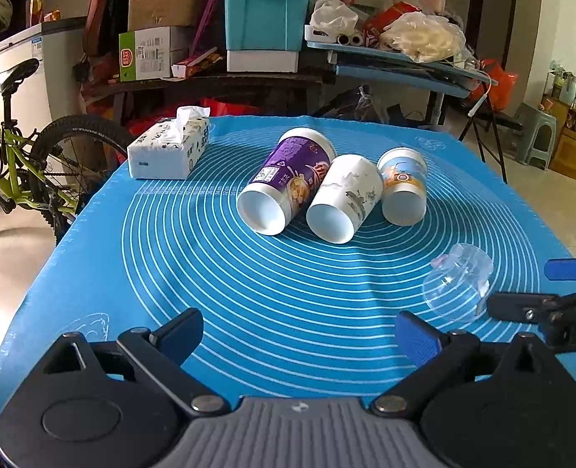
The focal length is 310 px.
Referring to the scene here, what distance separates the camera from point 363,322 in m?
0.226

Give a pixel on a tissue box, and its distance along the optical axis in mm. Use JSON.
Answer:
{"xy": [169, 149], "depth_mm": 363}

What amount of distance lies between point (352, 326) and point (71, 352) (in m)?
0.191

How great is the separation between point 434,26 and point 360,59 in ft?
0.975

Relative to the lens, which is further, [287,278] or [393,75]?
[393,75]

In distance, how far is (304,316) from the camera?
0.229 meters

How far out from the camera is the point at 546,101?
5.553 ft

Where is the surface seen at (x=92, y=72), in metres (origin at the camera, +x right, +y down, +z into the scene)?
(-0.836, -0.682, 1.001)

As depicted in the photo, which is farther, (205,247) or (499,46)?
(499,46)

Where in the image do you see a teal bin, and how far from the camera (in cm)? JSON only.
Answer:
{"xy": [265, 16], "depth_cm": 87.2}

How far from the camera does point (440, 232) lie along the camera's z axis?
0.325 m

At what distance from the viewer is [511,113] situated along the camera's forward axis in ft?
6.527

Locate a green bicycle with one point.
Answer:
(12,170)

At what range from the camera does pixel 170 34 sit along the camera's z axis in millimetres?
886

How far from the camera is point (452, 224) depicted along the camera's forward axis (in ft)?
1.117

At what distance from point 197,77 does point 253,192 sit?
92.2 centimetres

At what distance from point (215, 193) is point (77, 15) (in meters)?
1.360

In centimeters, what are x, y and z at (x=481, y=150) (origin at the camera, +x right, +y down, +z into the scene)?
(121.8, -53.8, 165.4)

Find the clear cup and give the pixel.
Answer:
[459, 287]

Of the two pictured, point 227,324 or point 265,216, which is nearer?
point 227,324

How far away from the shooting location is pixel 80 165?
72.4cm
